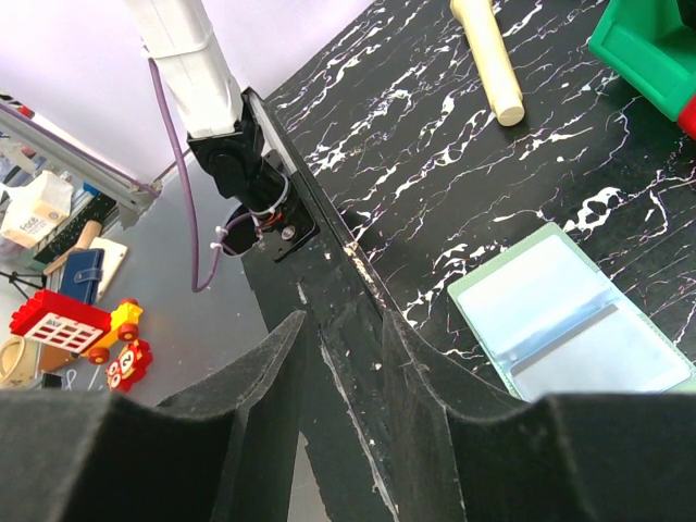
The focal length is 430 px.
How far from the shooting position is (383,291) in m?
0.417

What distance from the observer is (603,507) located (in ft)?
0.095

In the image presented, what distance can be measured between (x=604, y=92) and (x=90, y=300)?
768 millimetres

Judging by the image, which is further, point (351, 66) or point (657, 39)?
point (351, 66)

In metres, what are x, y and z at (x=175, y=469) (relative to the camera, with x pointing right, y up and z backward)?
(-0.019, -0.022, -0.047)

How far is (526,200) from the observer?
37.7 centimetres

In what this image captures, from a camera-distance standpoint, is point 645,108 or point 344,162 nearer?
point 645,108

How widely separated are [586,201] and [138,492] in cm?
38.3

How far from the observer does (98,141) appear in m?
0.733

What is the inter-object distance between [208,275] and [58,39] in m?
0.416

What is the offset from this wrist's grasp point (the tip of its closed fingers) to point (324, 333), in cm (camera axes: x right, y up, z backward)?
(-2.3, -4.9, -28.2)

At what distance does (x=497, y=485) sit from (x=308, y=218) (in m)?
0.481

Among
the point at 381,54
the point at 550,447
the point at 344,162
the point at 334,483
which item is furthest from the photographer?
the point at 381,54

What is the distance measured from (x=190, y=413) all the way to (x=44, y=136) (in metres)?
0.784

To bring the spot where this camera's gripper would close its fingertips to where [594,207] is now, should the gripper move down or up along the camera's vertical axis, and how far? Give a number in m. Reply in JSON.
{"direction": "up", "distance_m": 0.067}

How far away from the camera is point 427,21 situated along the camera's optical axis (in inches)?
22.94

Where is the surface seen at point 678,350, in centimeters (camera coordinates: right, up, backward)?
(20.9, -5.4, -26.8)

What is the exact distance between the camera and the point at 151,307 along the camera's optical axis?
62.4 cm

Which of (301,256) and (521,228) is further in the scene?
(301,256)

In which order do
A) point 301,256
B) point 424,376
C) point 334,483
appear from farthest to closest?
1. point 301,256
2. point 334,483
3. point 424,376

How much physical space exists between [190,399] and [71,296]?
0.769m

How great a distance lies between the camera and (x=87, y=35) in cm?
62.2

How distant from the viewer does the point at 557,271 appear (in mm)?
326

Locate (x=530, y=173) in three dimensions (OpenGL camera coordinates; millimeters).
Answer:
(166, 84, -388)

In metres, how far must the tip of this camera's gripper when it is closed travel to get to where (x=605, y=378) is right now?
0.220

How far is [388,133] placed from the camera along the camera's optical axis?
519 millimetres

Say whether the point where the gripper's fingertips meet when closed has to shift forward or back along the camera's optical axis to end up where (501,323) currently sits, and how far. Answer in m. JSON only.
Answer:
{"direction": "forward", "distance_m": 0.179}
